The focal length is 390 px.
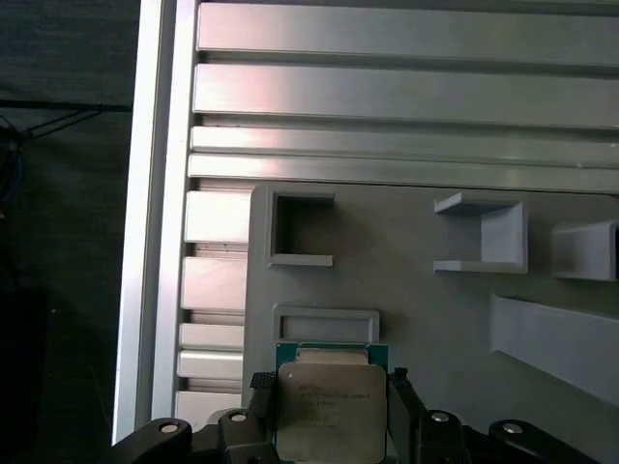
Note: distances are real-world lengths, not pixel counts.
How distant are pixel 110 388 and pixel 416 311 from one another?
1.117 m

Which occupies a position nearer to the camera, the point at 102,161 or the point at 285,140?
the point at 285,140

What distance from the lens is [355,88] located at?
235 mm

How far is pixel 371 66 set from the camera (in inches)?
9.47

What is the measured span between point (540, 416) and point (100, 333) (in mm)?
1138

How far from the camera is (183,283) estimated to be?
231 millimetres

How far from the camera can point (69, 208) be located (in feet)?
3.640

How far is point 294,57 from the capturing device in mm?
239

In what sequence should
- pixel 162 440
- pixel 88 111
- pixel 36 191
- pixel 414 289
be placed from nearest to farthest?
pixel 162 440 < pixel 414 289 < pixel 88 111 < pixel 36 191

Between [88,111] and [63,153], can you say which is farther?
[63,153]

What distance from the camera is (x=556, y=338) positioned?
16.5cm

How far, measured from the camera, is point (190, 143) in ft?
0.775

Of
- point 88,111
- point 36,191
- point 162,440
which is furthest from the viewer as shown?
point 36,191

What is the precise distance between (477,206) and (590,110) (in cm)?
11.4

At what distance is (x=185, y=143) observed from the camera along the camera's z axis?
0.769 feet

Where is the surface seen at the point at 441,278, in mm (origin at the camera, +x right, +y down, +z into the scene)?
(77, 25, 221)

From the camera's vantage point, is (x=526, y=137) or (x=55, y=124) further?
(x=55, y=124)

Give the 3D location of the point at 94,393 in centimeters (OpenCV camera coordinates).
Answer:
(-60.0, 44.4, 106.8)

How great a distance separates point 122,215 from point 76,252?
0.554ft

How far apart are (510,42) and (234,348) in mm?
253

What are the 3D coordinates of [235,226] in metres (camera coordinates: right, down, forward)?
(-0.043, -0.006, 0.231)

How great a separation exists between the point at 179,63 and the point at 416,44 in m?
0.148

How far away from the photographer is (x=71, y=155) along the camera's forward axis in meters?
1.122
